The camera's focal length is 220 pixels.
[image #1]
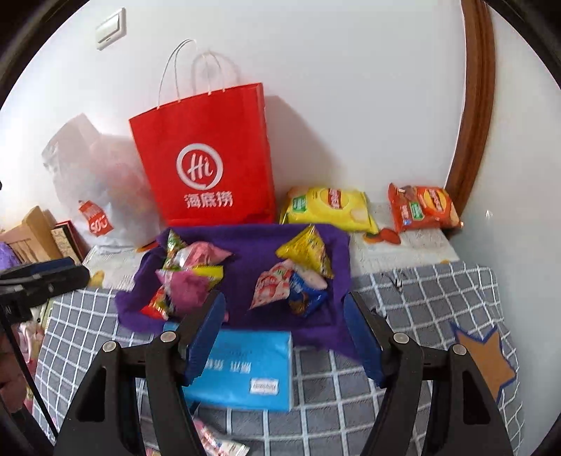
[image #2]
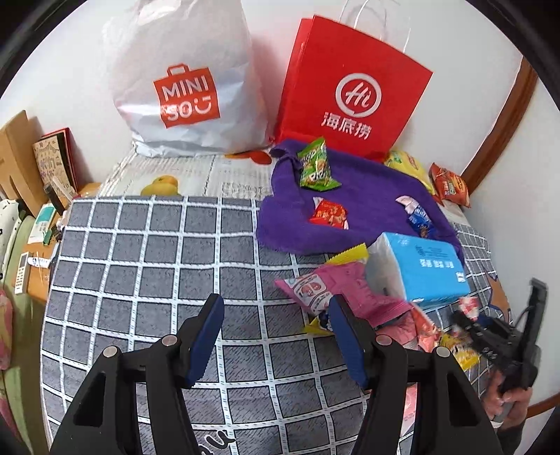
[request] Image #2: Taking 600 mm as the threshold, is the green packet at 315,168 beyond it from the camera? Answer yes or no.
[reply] no
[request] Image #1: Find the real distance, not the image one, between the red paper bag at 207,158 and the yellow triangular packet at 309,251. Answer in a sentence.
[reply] Taking depth into account, the red paper bag at 207,158 and the yellow triangular packet at 309,251 are 214 mm apart.
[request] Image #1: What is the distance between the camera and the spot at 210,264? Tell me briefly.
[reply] The depth of the spot at 210,264 is 319 mm.
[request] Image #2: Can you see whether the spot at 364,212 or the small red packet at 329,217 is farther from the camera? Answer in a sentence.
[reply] As for the spot at 364,212 and the small red packet at 329,217, the farther away is the spot at 364,212.
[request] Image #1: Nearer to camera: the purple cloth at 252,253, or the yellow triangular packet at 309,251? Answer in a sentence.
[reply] Of the purple cloth at 252,253 and the yellow triangular packet at 309,251, the lower depth value goes to the yellow triangular packet.
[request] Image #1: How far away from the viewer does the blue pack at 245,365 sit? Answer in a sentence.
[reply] The camera sees the blue pack at 245,365 at a depth of 184 mm.
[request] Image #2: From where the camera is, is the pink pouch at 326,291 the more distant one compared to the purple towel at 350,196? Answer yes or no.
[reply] no
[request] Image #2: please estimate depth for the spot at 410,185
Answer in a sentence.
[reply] The range from the camera to the spot at 410,185 is 398 mm.
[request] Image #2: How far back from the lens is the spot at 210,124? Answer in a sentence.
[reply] Along the camera's viewing axis, the spot at 210,124 is 275 mm out.
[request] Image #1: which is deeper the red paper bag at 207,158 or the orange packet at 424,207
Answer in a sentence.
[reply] Given the red paper bag at 207,158 and the orange packet at 424,207, the farther one from the lens is the orange packet.
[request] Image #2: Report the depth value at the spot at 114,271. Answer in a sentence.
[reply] From the lens, the spot at 114,271 is about 180 mm away.
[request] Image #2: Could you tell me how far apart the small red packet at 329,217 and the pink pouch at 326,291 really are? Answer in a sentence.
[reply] The direct distance between the small red packet at 329,217 and the pink pouch at 326,291 works out to 115 mm.
